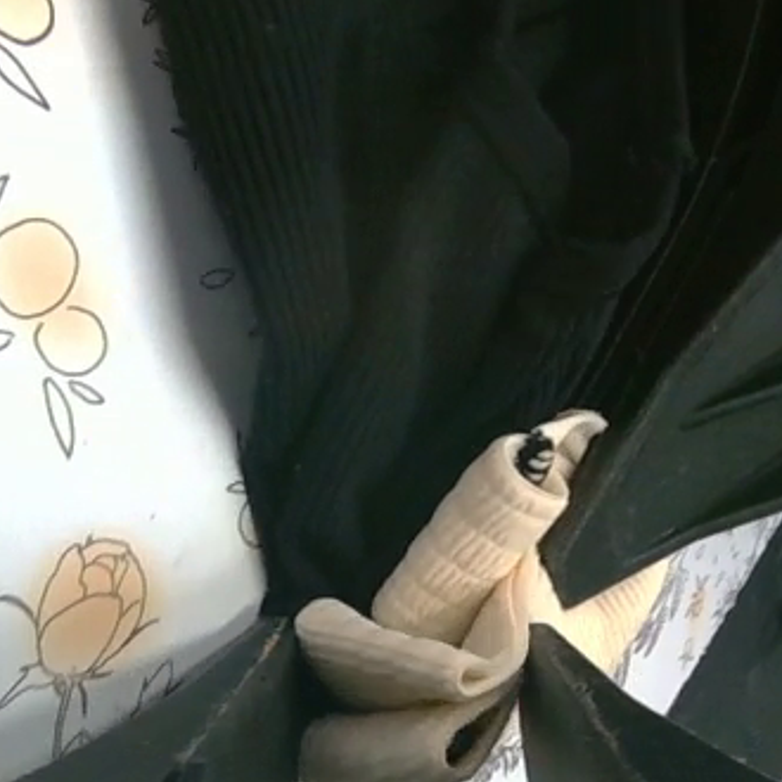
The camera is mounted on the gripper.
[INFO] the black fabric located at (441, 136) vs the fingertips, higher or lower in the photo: Higher.
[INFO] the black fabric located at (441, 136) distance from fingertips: 8 centimeters.
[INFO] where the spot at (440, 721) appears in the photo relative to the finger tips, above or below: Below.
